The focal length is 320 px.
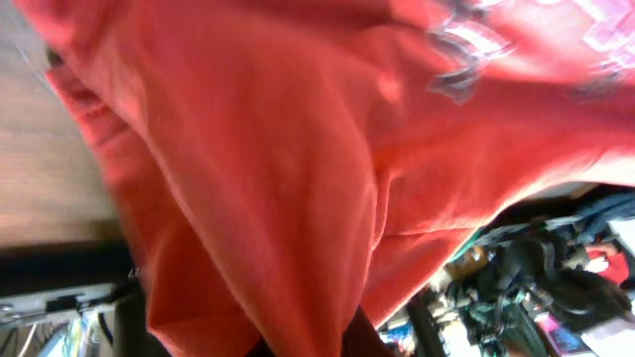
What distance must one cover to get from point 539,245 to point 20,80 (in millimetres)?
550

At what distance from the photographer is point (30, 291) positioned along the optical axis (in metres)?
0.21

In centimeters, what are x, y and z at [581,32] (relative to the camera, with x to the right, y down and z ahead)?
(15.3, -8.6, 18.6)

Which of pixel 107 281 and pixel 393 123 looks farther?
pixel 107 281

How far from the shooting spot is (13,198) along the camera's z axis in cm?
16.6

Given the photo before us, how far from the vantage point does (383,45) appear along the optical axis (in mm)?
151

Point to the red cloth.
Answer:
[299,169]

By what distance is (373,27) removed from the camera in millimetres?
143

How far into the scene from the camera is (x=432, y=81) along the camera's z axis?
0.18m

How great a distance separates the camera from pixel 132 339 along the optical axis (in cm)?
23.2

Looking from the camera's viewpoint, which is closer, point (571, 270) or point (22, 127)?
point (22, 127)

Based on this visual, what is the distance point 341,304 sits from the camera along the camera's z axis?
73 millimetres

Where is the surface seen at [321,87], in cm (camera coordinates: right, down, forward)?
(0.1, -4.3, 15.0)

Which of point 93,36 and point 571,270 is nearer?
point 93,36

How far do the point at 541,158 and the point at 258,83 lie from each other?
0.757 feet

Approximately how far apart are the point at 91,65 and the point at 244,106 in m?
0.06

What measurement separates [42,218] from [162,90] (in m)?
0.14

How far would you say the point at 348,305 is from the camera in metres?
0.07
